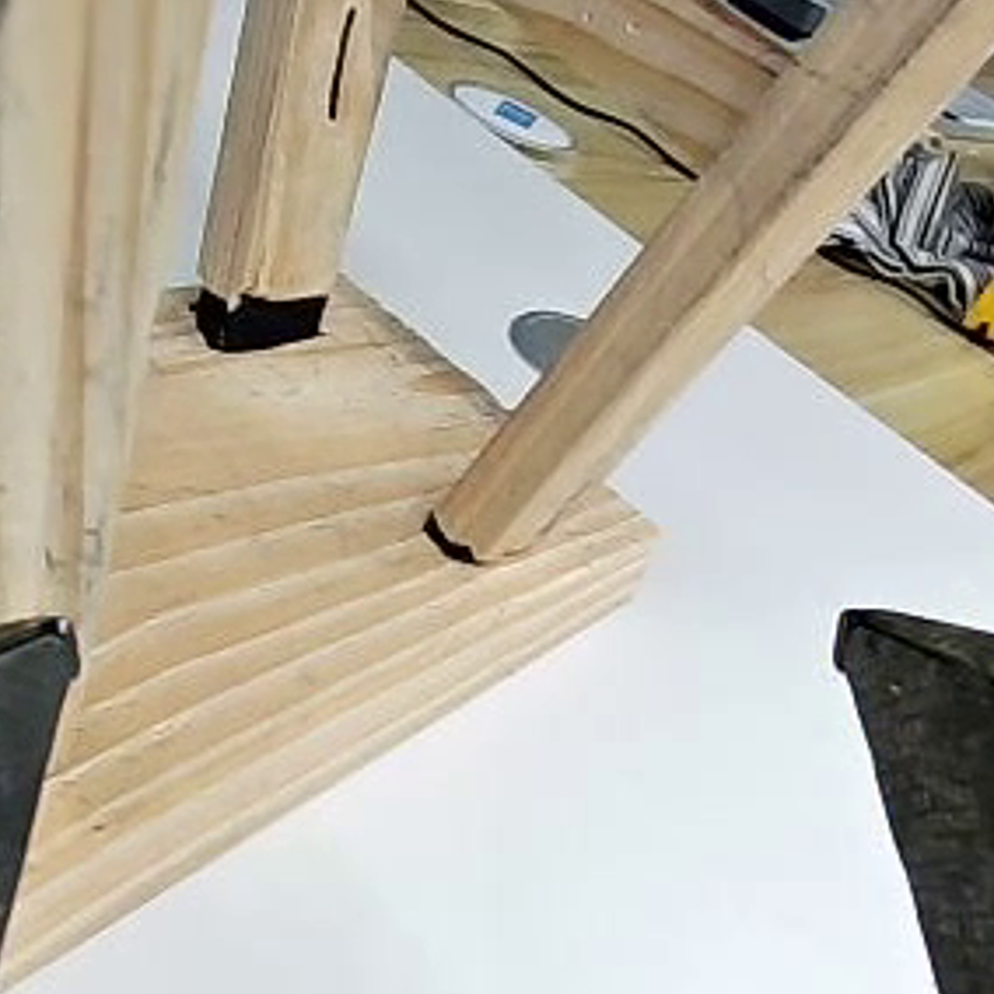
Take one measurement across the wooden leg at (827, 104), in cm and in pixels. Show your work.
Actual size ≈ 2.3 cm
Edge pixels: (787, 68), (888, 160)
Apparent size = √((888 − 787)² + (160 − 68)²) = 137 px
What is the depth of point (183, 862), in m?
0.192
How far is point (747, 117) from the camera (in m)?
0.185
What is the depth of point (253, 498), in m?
0.241
